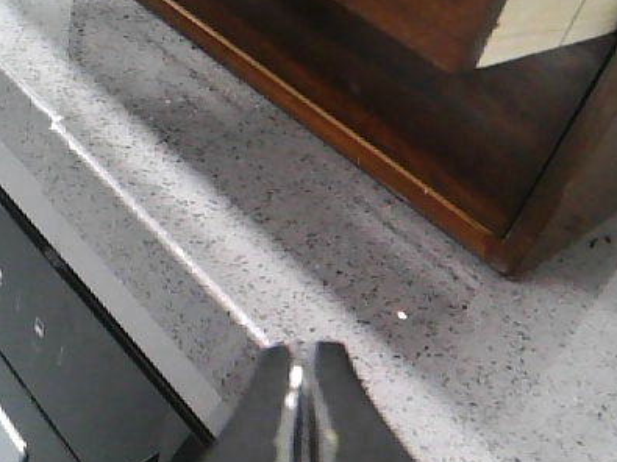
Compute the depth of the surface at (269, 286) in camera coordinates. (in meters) 0.297 meters
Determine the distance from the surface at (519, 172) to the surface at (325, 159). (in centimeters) 10.0 centimeters
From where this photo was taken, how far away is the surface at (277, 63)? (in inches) 16.1 inches
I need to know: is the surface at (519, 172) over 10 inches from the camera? yes
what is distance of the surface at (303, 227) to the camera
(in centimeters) 33.3 centimeters
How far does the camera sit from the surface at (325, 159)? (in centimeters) 38.3 centimeters
